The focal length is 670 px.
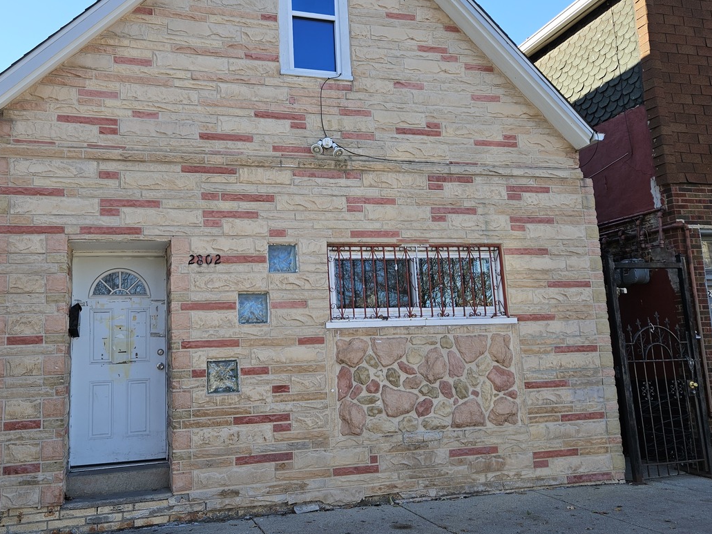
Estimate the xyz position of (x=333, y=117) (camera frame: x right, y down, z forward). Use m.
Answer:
(-0.26, -1.68, 7.51)

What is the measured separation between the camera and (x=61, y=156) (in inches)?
252

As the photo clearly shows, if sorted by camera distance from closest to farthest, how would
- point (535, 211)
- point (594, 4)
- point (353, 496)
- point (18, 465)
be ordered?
point (18, 465)
point (353, 496)
point (535, 211)
point (594, 4)

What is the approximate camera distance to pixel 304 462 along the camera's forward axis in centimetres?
678

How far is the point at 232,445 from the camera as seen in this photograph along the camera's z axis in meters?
6.55

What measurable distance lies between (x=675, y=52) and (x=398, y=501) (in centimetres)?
702

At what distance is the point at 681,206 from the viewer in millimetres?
9005

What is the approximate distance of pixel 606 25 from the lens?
10311mm

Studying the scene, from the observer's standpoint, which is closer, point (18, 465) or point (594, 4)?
point (18, 465)

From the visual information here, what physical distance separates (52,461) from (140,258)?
7.31 feet

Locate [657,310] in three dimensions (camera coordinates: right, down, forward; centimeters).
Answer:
(397, 57, 920)

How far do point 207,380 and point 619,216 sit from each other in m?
6.42

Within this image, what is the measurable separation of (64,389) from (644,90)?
817 centimetres

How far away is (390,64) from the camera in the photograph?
25.8ft

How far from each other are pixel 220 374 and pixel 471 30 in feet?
16.5

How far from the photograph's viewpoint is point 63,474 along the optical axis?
605 centimetres

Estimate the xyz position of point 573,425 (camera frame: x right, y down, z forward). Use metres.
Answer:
(2.46, 1.79, 7.86)

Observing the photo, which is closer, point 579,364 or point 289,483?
point 289,483

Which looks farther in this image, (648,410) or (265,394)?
(648,410)

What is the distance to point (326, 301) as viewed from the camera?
7105 mm

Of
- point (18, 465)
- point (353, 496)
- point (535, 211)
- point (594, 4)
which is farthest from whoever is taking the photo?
point (594, 4)

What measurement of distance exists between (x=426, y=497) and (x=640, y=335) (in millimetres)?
3473

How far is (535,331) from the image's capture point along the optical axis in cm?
786
